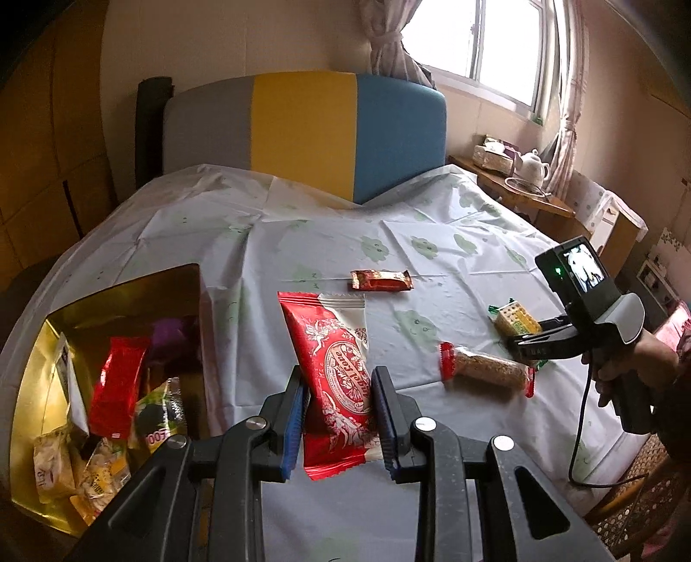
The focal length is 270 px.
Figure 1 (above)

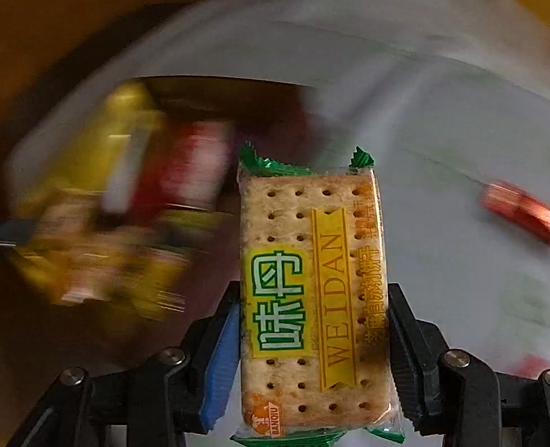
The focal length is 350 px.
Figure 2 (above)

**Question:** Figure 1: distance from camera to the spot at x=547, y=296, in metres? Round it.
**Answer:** 0.37

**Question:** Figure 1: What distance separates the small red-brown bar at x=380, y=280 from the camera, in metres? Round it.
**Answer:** 0.33

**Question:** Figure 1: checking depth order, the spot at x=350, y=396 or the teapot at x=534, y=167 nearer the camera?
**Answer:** spot at x=350, y=396

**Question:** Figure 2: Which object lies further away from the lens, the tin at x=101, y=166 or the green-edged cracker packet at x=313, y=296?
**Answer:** tin

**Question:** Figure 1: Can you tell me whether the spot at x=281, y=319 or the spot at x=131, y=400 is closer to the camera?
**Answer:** spot at x=131, y=400

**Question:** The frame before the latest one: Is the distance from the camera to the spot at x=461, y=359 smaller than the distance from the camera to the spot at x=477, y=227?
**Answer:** yes

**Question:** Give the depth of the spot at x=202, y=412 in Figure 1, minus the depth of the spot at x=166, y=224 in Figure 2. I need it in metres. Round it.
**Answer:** -0.09

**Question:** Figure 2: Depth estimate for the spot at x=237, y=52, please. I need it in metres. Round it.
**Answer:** 0.47

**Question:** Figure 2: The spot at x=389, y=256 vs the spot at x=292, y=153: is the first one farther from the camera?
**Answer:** no

